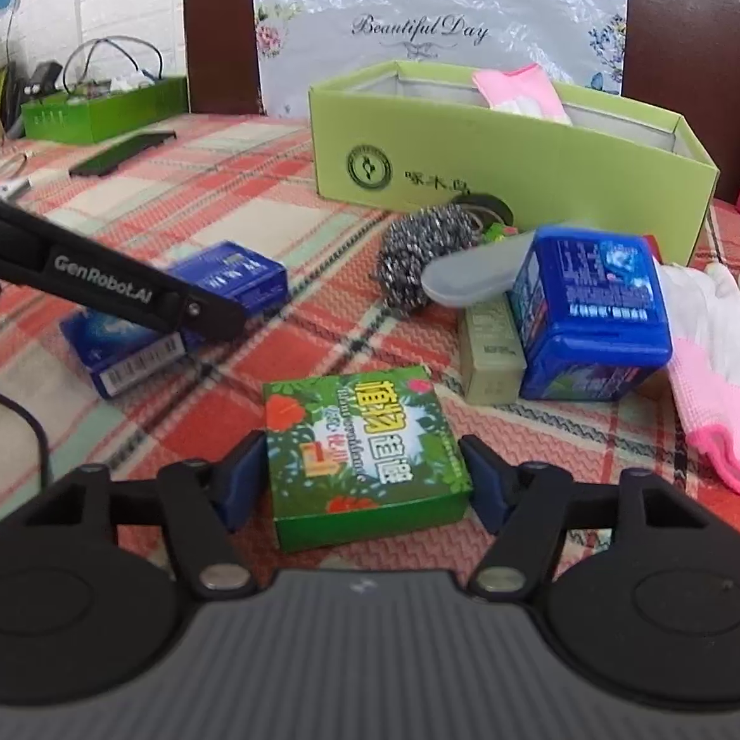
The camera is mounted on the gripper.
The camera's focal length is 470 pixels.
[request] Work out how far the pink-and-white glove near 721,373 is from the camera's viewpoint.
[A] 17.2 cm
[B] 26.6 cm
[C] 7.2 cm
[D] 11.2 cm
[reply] [A]
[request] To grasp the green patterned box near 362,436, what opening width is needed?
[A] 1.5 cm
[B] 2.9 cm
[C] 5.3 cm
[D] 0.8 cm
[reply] [C]
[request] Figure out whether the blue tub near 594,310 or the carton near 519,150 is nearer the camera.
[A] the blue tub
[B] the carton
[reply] [A]
